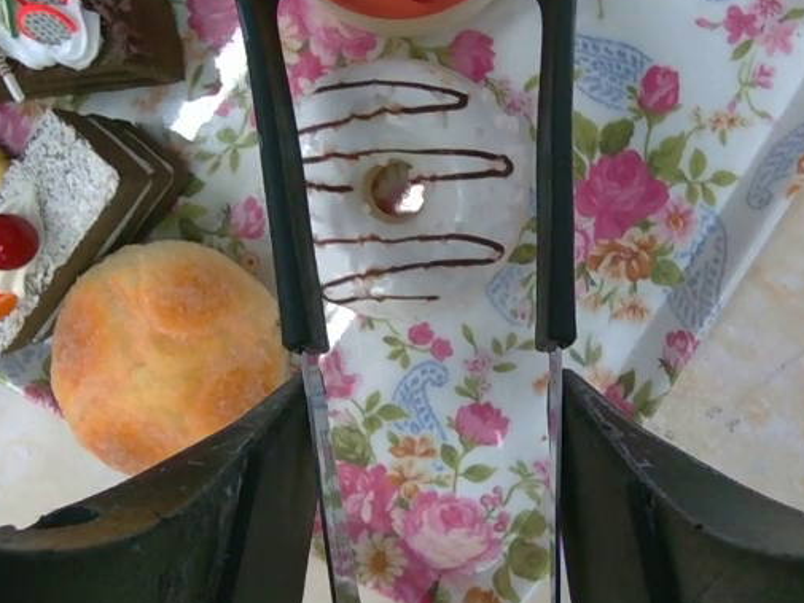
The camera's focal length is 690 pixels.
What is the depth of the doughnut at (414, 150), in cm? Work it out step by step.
Actual size ≈ 6.1 cm
Edges: (405, 60), (438, 305)
Size in pixels = √((438 − 405)² + (305 − 60)²) = 247 px
Depth = focal length × actual size / size in pixels = 690 × 6.1 / 247 = 17.0 cm
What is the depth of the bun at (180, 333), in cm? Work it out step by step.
Actual size ≈ 6.2 cm
Edges: (58, 401), (264, 287)
Size in pixels = √((264 − 58)² + (401 − 287)²) = 235 px
Depth = focal length × actual size / size in pixels = 690 × 6.2 / 235 = 18.2 cm
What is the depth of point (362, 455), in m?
0.213
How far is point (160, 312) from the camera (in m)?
0.173
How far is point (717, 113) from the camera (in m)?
0.194
